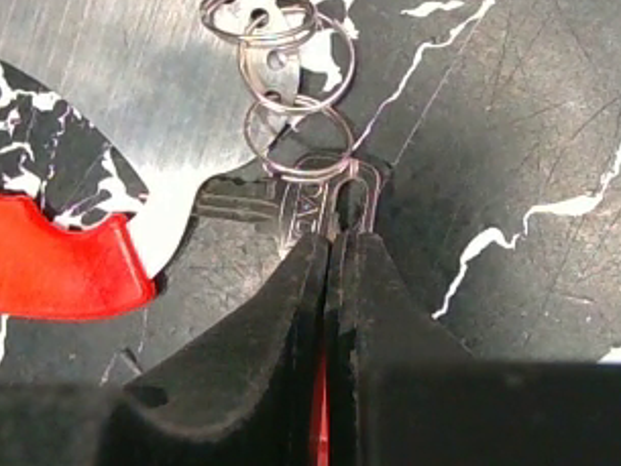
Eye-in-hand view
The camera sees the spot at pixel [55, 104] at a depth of 18.1 cm.
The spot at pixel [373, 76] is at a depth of 16.6 cm.
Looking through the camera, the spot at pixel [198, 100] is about 17.2 cm away.
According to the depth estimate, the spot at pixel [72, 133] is 18.1 cm from the camera.
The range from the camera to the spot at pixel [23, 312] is 18.4 cm.
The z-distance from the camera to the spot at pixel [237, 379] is 8.2 cm.
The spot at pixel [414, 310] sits 10.2 cm from the camera.
